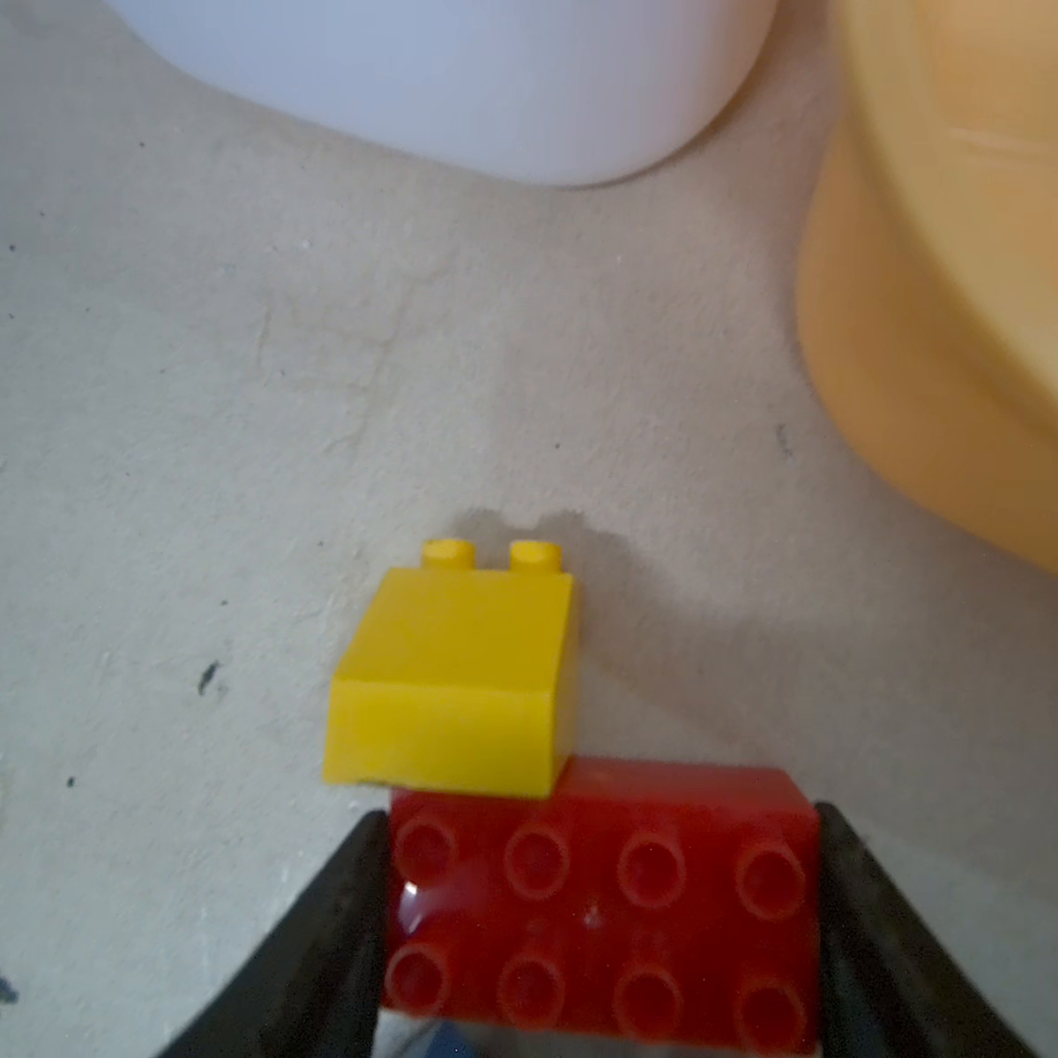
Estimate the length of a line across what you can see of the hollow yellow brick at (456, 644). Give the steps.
Real size ≈ 4.0 cm
Opposite edges: (445, 791), (464, 541)
Apparent size = √((464 - 445)² + (791 - 541)²) = 251 px
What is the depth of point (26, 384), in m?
0.129
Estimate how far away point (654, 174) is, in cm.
12.3
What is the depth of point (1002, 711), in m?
0.104
